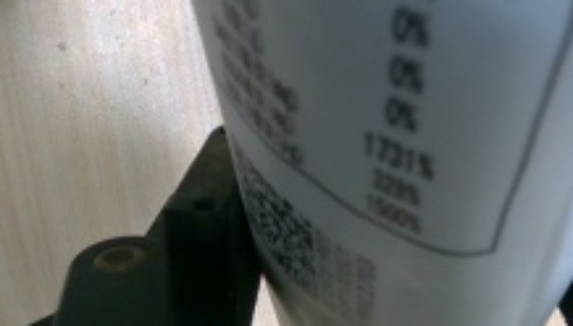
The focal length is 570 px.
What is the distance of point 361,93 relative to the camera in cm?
4.7

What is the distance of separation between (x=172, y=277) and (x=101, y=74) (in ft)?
0.361

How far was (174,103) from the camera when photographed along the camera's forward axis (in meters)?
0.180

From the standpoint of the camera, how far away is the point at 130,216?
0.565 ft

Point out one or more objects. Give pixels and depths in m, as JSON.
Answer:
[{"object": "white-and-blue pouch", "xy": [419, 72], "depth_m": 0.043}]

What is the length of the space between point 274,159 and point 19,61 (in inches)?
4.74

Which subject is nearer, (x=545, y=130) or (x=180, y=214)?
(x=545, y=130)

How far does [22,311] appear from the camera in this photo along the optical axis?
0.511 feet

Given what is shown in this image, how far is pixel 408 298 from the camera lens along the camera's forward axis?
62mm

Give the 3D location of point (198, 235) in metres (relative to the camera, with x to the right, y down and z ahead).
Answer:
(-0.011, 0.009, 0.076)

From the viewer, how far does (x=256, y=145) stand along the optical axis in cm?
6.2

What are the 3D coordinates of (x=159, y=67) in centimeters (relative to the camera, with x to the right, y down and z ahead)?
(-3.8, -3.0, 17.8)

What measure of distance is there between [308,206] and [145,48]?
129mm

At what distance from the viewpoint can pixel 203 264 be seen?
7.7cm

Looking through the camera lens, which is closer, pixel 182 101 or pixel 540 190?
pixel 540 190

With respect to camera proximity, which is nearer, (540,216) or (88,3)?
(540,216)

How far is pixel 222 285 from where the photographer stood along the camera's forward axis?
0.078 metres
